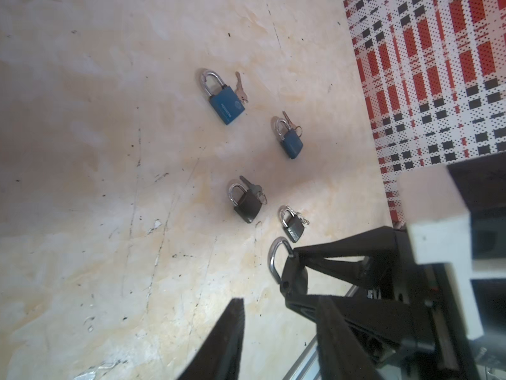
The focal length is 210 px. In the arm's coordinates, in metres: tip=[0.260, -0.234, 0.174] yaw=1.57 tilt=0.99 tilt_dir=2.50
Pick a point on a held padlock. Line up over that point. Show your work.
Held padlock: at (295, 279)
Spot straight below the gripper: (164, 279)
Offset right in the image ≈ 0.057 m
Offset up in the image ≈ 0.005 m
Image right, in the arm's axes = (cos(yaw), sin(yaw)) = (cos(1.57), sin(1.57)) = (0.001, 1.000)
Image up, in the arm's axes = (-sin(yaw), cos(yaw)) = (-1.000, 0.001)
Move = offset right × image right + offset up × image up = 0.057 × (0.001, 1.000) + 0.005 × (-1.000, 0.001) = (-0.005, 0.057) m
New position = tip + move = (0.260, -0.234) + (-0.005, 0.057) = (0.255, -0.177) m
Distance to move = √((-0.005)² + 0.057²) = 0.057 m
Lined up before moving (within 0.02 m)? 0.057 ≥ 0.02, so no
